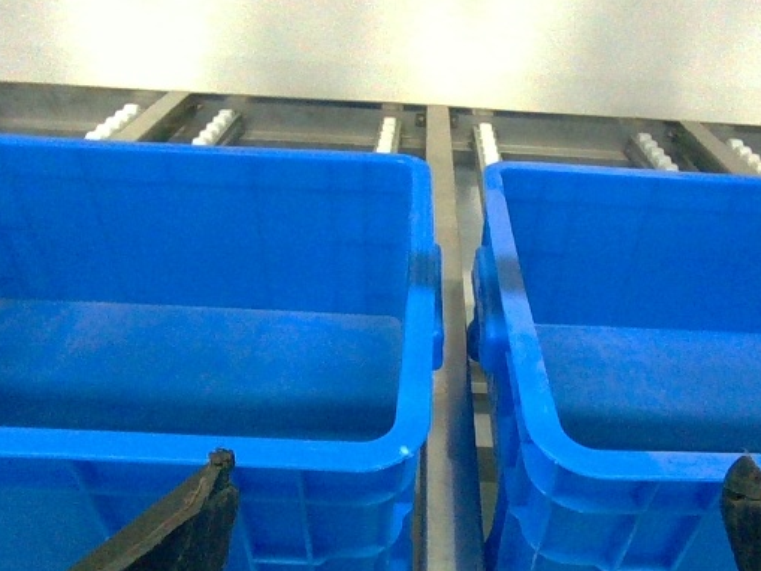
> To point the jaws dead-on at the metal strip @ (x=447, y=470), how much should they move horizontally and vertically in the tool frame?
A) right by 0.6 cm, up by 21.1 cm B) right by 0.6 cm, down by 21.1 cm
B)
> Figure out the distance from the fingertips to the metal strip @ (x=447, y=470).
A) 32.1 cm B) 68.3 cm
A)
